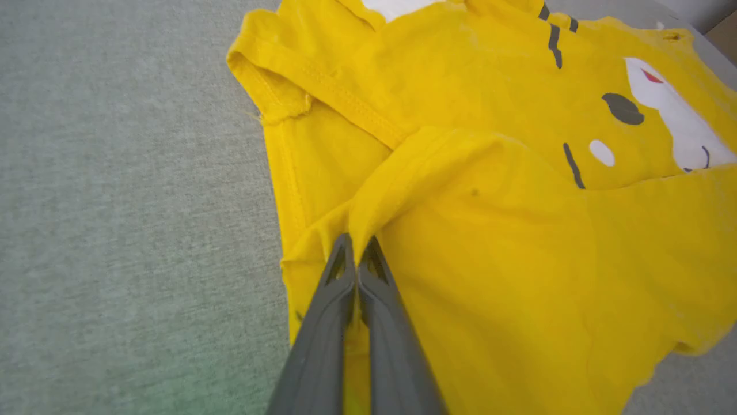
1. If I'm looking through this camera, how far away is the point at x=115, y=82?
A: 25.2 cm B: 49.9 cm C: 12.7 cm
C
2. Give me the depth of the point at x=500, y=258.
A: 7.6 cm B: 11.0 cm
B
3. Determine whether the point at x=175, y=180 is positioned farther from the camera than the point at x=71, y=379.
A: Yes B: No
A
4. Would you say the point at x=88, y=301 sits under 4 cm away from the camera?
A: Yes B: No
B
5. Compute the depth of the point at x=269, y=340 in camera coordinates.
A: 5.1 cm B: 2.8 cm C: 9.2 cm D: 16.8 cm
C
